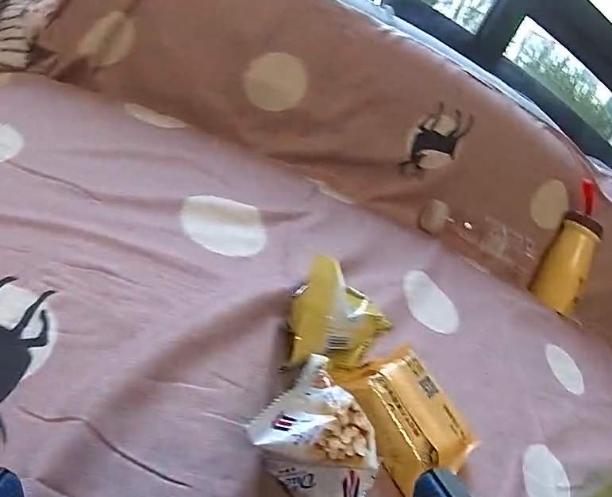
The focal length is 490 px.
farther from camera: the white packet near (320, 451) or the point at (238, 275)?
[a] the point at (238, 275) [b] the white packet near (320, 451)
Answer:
[a]
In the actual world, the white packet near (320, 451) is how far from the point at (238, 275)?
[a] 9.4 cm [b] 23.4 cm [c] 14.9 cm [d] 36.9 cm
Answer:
[c]
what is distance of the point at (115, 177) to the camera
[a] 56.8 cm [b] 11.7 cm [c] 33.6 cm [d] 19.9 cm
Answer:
[c]
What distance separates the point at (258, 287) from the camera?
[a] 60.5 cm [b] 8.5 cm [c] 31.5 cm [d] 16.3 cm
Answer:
[c]
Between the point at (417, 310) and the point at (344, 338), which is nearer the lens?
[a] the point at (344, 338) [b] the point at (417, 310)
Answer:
[a]
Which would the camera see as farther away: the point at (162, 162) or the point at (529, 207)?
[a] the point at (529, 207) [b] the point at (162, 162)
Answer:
[a]
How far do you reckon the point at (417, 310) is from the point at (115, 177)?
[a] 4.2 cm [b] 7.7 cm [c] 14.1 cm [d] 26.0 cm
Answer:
[d]
